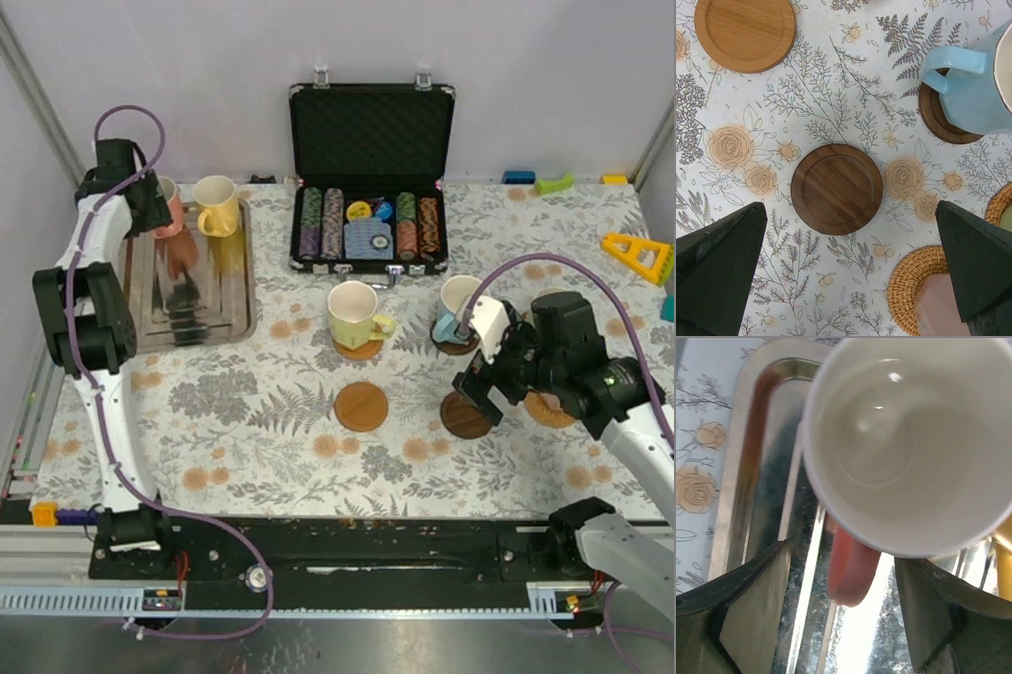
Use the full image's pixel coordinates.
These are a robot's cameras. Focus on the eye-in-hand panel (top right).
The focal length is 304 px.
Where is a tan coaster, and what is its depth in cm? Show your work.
Location: (745, 31)
Edges: (697, 36), (795, 36)
Apparent size = 795 - 697 = 98 px
Physical size ≈ 8.7 cm
Distance = focal length * physical size / apparent size = 304 * 8.7 / 98 = 27.0 cm
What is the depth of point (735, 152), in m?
0.287
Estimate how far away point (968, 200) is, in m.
0.325
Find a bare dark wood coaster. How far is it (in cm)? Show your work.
Location: (837, 189)
Edges: (804, 222), (868, 157)
Apparent size = sqrt((868 - 804)^2 + (222 - 157)^2) = 91 px
Physical size ≈ 9.0 cm
Distance = focal length * physical size / apparent size = 304 * 9.0 / 91 = 30.1 cm
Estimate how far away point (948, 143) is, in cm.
31.8
